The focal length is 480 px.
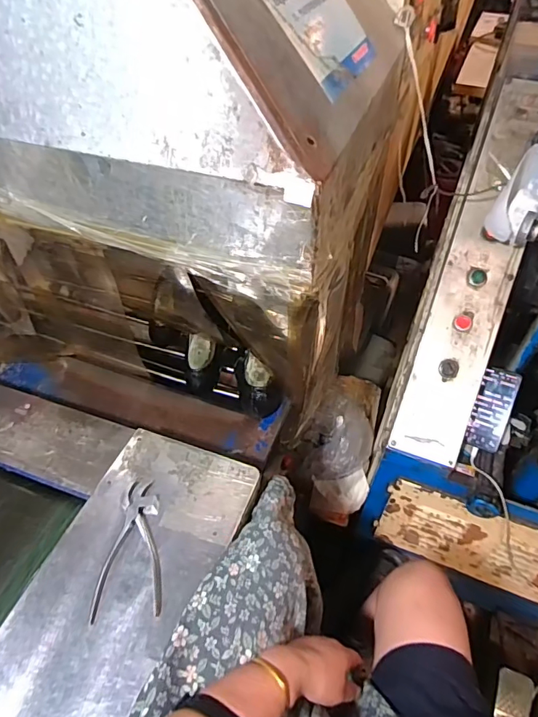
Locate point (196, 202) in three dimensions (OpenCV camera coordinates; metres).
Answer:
(-0.086, -0.184, 0.558)

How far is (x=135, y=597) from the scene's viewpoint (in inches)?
24.11

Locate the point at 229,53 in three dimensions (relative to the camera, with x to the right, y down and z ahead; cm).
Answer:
(-3.9, -29.8, 46.4)

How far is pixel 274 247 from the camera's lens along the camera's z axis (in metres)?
0.57

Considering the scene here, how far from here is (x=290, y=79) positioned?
505 mm

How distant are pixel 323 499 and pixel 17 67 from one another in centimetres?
96.7

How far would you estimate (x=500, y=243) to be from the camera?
0.88 m

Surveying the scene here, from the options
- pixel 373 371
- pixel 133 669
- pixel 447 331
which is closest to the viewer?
pixel 133 669

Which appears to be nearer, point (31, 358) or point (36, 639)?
point (36, 639)

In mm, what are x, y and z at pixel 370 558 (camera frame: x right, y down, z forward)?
(248, 489, 1163)

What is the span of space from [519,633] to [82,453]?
3.848 feet

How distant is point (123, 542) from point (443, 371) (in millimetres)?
624

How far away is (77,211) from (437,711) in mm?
752

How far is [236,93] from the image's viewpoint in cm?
47.5

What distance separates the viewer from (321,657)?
21.65 inches

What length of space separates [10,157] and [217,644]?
2.131ft

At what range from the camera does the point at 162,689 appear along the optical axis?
1.659 ft

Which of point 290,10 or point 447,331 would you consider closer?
point 290,10

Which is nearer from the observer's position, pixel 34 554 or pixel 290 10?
pixel 290 10

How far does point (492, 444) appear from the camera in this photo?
0.91 m

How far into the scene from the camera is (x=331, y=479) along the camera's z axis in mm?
1149

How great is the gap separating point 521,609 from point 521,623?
2.69 inches

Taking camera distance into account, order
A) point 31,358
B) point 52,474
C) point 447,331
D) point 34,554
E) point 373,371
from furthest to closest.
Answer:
point 373,371 → point 31,358 → point 447,331 → point 52,474 → point 34,554
